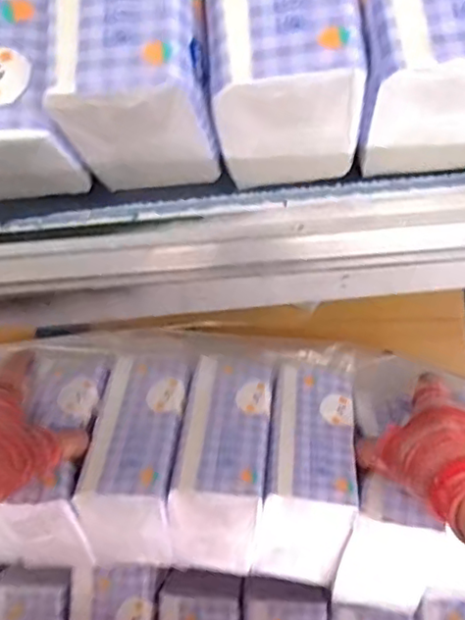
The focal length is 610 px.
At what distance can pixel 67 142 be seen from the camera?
0.904 ft

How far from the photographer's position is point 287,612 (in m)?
0.438

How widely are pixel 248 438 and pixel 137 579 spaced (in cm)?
13.8

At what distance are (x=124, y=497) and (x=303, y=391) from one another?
14.6cm

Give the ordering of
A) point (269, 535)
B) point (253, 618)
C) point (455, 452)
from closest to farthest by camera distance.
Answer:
point (455, 452)
point (269, 535)
point (253, 618)

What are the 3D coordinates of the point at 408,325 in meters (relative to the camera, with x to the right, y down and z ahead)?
(0.187, 0.016, 0.643)

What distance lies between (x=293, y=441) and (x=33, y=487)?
16.8 cm

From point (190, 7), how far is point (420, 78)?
3.81 inches

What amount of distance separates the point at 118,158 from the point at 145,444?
0.198 metres

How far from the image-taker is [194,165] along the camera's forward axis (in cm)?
29.7

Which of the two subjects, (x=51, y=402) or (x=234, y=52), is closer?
(x=234, y=52)

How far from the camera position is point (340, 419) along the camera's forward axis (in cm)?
42.7

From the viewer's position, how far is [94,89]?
0.769ft

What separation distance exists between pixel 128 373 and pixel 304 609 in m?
0.211

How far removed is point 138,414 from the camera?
426 millimetres

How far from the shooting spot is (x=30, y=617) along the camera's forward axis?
17.64 inches

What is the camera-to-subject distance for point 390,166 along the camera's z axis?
0.304 m

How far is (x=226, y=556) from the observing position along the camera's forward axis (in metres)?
0.418

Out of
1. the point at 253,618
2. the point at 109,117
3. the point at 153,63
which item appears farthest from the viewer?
the point at 253,618

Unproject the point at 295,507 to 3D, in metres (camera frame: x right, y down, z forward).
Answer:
(0.039, 0.121, 0.376)

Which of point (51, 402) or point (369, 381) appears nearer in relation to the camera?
point (51, 402)

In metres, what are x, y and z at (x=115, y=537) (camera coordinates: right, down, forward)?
(-0.078, 0.151, 0.415)

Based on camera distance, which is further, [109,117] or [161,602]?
[161,602]
